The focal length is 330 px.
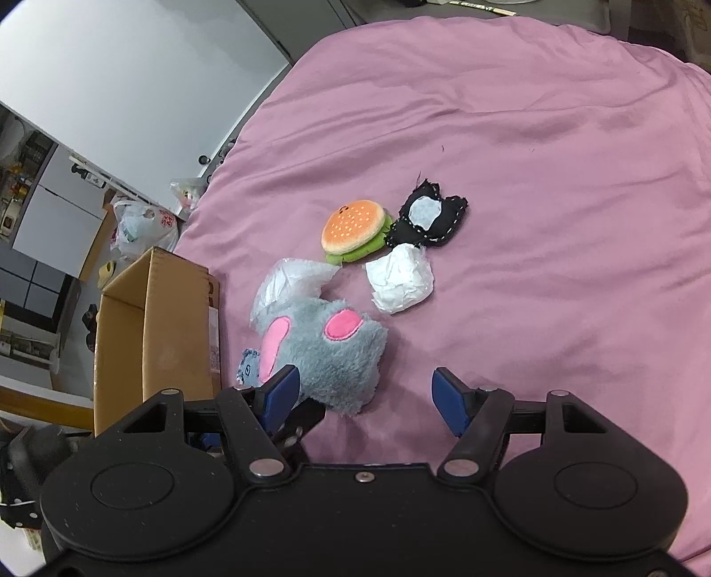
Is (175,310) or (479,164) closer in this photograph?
(479,164)

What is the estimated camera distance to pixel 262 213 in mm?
350

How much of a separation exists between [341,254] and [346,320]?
87 mm

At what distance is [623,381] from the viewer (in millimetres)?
150

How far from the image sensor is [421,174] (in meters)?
0.267

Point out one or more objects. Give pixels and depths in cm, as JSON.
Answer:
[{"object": "frayed denim plush", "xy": [249, 366], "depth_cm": 27.7}, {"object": "black stitched toy", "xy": [429, 218], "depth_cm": 24.1}, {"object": "open cardboard box", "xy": [151, 329], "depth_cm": 24.9}, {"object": "white crumpled packet", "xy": [402, 280], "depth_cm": 21.4}, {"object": "burger plush", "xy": [356, 231], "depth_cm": 25.7}]

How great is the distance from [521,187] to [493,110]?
93 millimetres

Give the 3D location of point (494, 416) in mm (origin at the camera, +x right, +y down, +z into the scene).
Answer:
(33, 32, 76)

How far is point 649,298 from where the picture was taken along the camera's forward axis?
0.155 m

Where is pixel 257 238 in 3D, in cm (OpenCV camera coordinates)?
(-11.6, -5.8, 34.2)

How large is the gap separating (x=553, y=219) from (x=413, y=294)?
4.54 inches

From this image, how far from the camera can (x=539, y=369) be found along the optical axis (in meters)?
0.179

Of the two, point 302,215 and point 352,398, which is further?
point 302,215

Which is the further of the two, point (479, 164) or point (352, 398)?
point (479, 164)

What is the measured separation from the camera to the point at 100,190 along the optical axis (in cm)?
166.1

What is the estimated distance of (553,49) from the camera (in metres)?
0.239

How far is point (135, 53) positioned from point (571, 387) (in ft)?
4.785

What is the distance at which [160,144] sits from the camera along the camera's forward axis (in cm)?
101.7
